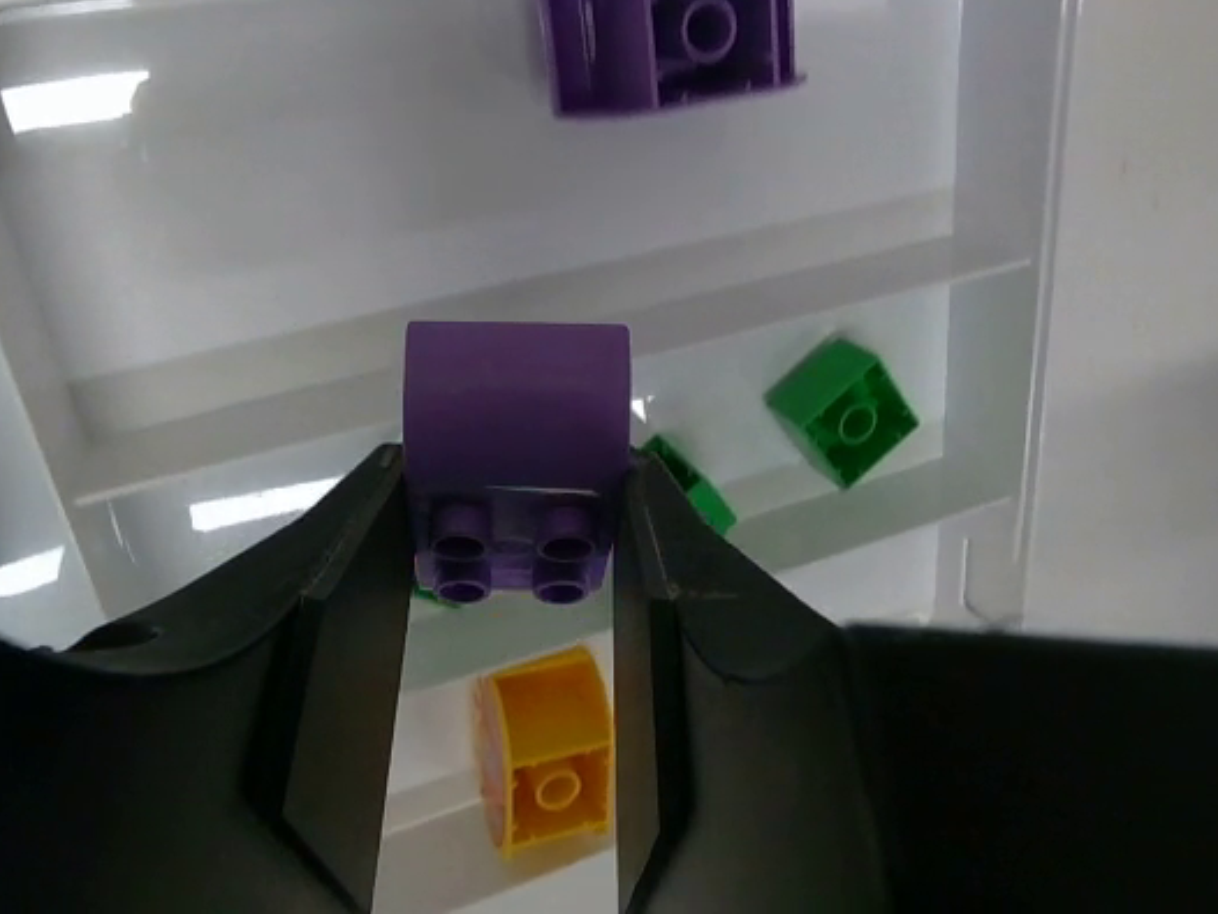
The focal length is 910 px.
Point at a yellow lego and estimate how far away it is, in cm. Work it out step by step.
Location: (543, 711)
Edge pixels: (528, 662), (563, 836)
Apparent span = √((563 − 528)² + (836 − 662)²) = 177 px
Physical span ≈ 5.2 cm
Distance from the camera = focal length × physical span ÷ apparent span = 910 × 5.2 ÷ 177 = 26.7 cm
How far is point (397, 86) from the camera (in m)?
0.219
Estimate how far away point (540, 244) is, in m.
0.244
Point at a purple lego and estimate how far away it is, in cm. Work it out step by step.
Location: (517, 406)
Edge pixels: (406, 462), (628, 462)
Apparent span = 628 − 406 = 222 px
Physical span ≈ 3.1 cm
Distance from the camera = focal length × physical span ÷ apparent span = 910 × 3.1 ÷ 222 = 12.7 cm
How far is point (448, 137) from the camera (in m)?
0.227
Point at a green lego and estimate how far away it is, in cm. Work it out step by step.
Location: (841, 406)
Edge pixels: (803, 362), (883, 455)
Apparent span = √((883 − 803)² + (455 − 362)²) = 123 px
Physical span ≈ 3.8 cm
Distance from the camera = focal length × physical span ÷ apparent span = 910 × 3.8 ÷ 123 = 28.1 cm
